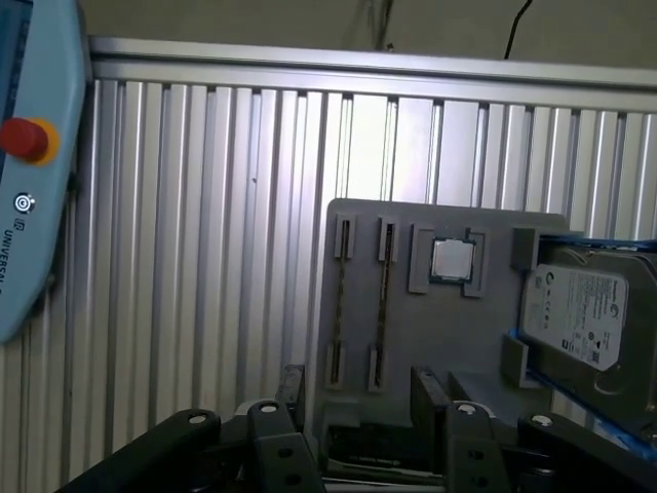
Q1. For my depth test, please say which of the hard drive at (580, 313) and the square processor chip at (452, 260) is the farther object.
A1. Depth comparison of the hard drive at (580, 313) and the square processor chip at (452, 260): the farther is the square processor chip.

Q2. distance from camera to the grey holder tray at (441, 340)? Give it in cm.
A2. The z-distance from the camera to the grey holder tray at (441, 340) is 35.1 cm.

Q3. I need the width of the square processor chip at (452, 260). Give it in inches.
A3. A grasp on the square processor chip at (452, 260) requires a jaw opening of about 1.3 in.

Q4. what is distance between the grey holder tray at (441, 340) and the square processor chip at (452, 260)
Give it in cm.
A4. As the crow flies, the grey holder tray at (441, 340) to the square processor chip at (452, 260) is 7.2 cm.

